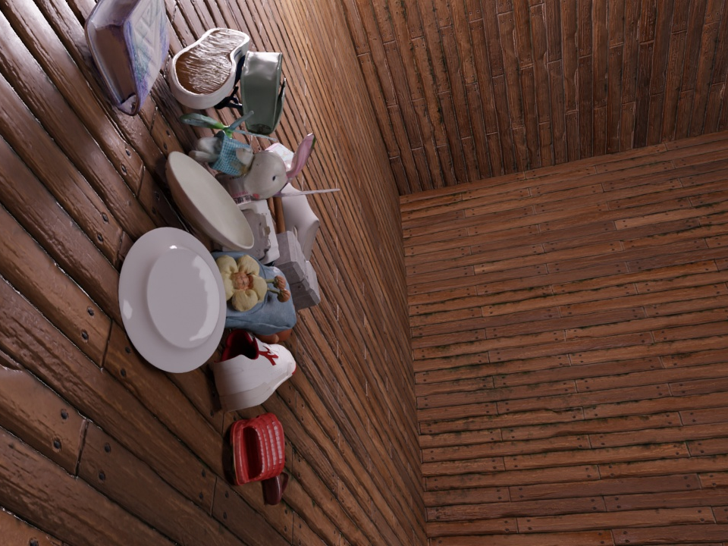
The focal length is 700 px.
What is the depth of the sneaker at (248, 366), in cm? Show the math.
Edges: (212, 369), (296, 369)
Actual size across the line of sight ≈ 13.6 cm
Apparent size = 296 - 212 = 84 px
Depth = focal length * actual size / apparent size = 700 * 13.6 / 84 = 113.3 cm
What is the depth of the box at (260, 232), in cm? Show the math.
Edges: (256, 200), (265, 264)
Actual size across the line of sight ≈ 10.5 cm
Apparent size = sqrt((265 - 256)^2 + (264 - 200)^2) = 65 px
Depth = focal length * actual size / apparent size = 700 * 10.5 / 65 = 113.1 cm
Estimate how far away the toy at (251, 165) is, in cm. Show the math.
Edges: (189, 153), (309, 156)
Actual size across the line of sight ≈ 19.4 cm
Apparent size = sqrt((309 - 189)^2 + (156 - 153)^2) = 120 px
Depth = focal length * actual size / apparent size = 700 * 19.4 / 120 = 113.2 cm
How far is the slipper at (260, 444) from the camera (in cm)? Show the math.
Edges: (260, 414), (260, 481)
Actual size across the line of sight ≈ 10.9 cm
Apparent size = 481 - 414 = 67 px
Depth = focal length * actual size / apparent size = 700 * 10.9 / 67 = 113.9 cm
